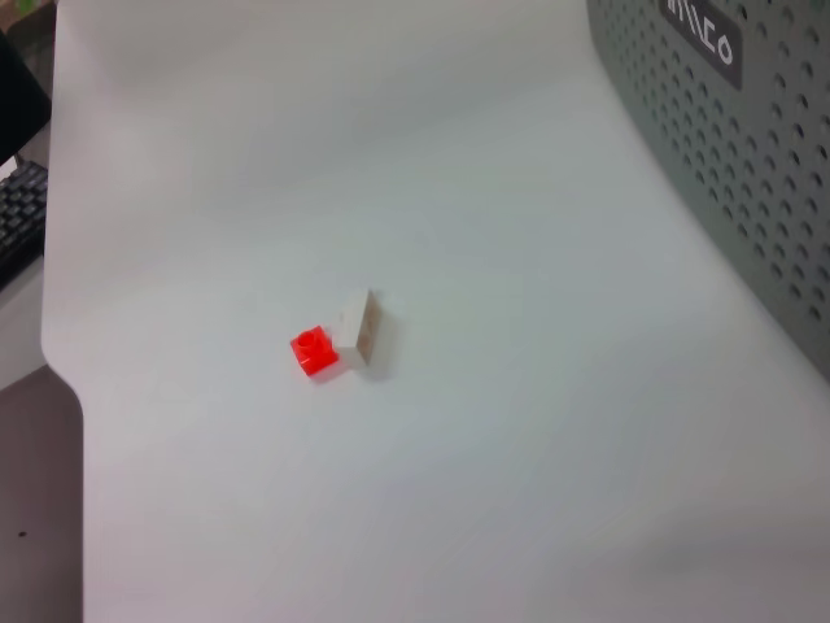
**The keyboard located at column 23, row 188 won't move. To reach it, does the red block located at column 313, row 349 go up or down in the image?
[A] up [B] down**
A

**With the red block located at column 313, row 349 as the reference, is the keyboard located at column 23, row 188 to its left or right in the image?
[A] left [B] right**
A

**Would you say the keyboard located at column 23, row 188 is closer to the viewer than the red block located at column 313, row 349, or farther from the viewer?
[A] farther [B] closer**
A

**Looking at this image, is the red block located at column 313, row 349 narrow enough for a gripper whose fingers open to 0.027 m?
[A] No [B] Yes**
B

